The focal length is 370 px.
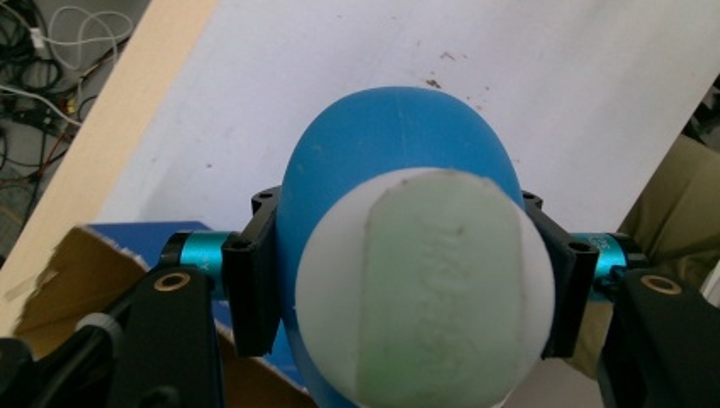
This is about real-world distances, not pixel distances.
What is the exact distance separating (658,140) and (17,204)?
1644 millimetres

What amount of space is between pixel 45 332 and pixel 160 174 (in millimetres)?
197

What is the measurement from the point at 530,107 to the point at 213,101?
0.35 meters

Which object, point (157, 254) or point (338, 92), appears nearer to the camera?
point (157, 254)

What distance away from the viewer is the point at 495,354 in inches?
2.39

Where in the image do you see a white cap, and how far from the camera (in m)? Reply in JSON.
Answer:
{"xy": [423, 284], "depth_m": 0.060}

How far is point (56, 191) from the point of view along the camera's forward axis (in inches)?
18.28

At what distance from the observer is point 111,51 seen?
117.0 cm

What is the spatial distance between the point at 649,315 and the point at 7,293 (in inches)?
25.90

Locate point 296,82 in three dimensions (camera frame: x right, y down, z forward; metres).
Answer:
(-0.071, -0.136, 0.411)

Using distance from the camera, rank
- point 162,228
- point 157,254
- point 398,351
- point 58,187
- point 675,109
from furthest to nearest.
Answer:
point 58,187 > point 675,109 > point 162,228 > point 157,254 > point 398,351

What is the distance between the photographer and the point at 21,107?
119.6 centimetres

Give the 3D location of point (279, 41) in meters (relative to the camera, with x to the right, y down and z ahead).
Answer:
(-0.091, -0.183, 0.414)

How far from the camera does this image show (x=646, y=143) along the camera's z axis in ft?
1.21

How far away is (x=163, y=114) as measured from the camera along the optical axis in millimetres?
429

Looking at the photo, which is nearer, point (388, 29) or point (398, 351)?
point (398, 351)

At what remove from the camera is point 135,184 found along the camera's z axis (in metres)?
0.43

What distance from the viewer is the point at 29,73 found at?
1192 mm
